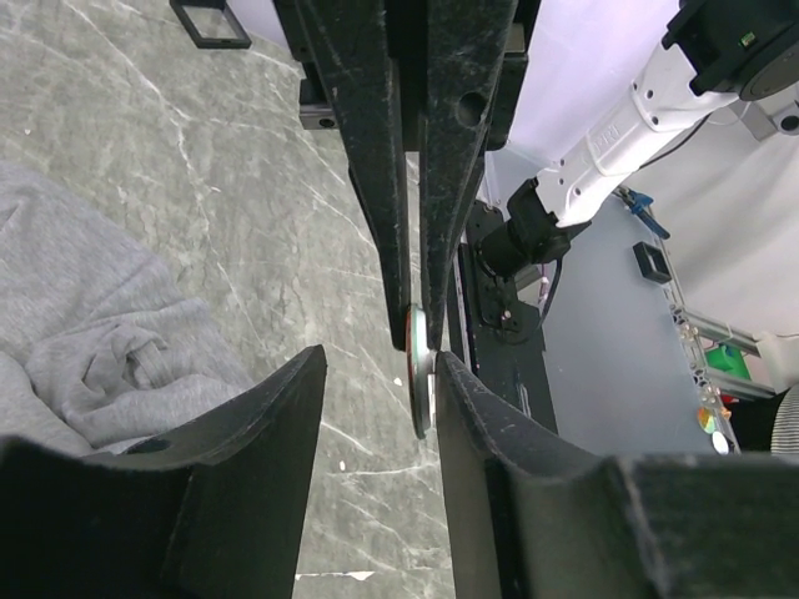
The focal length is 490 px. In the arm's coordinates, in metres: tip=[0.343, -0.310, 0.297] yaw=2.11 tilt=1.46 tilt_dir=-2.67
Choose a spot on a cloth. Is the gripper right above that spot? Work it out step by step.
Cloth: at (112, 361)
Where the gripper would land: (198, 499)
Error right in the picture ≈ -0.080 m
Error up in the picture ≈ 0.065 m
Picture right, in the arm's axes = (cos(yaw), sin(yaw)) = (cos(2.11), sin(2.11)) = (-0.513, 0.858)
Picture up, in the arm's axes = (-sin(yaw), cos(yaw)) = (-0.858, -0.513)
Move = error right × picture right + error up × picture up = -0.080 × (-0.513, 0.858) + 0.065 × (-0.858, -0.513) = (-0.015, -0.102) m
Goal = tip + move = (0.343, -0.310) + (-0.015, -0.102) = (0.328, -0.412) m
Length of the move = √((-0.015)² + (-0.102)²) = 0.103 m
Lined up (within 0.02 m)? 0.103 ≥ 0.02, so no
